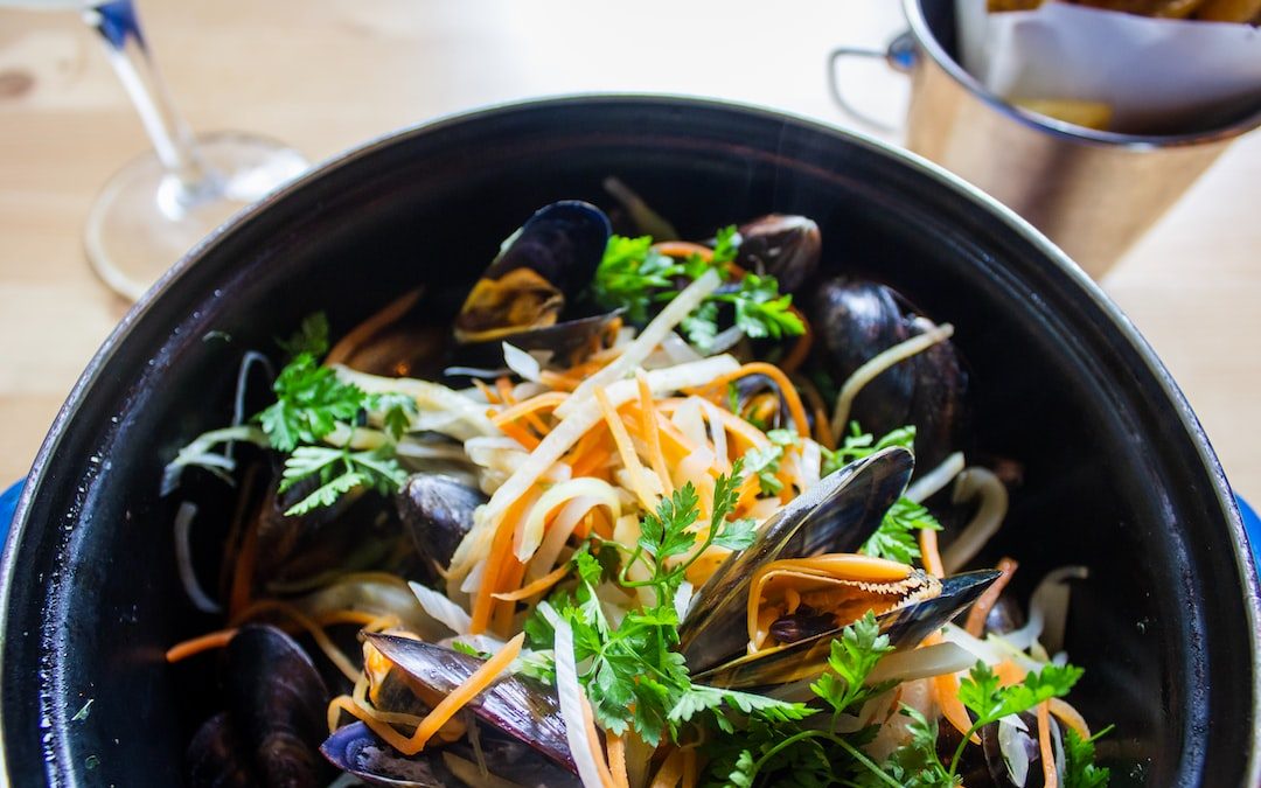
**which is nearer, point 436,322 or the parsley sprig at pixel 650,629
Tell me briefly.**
Going with the parsley sprig at pixel 650,629.

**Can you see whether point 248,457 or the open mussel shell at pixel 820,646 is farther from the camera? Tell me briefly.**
Point 248,457 is the farther one.

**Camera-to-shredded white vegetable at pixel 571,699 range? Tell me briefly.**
Somewhere near 0.209 m.

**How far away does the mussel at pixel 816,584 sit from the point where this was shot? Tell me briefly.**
Around 0.218 m.

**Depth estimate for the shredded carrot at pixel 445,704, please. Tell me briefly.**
About 0.211 m from the camera.

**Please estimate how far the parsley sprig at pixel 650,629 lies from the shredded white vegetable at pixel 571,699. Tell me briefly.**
I get 0.018 m.

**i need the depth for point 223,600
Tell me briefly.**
I'd estimate 0.260 m.

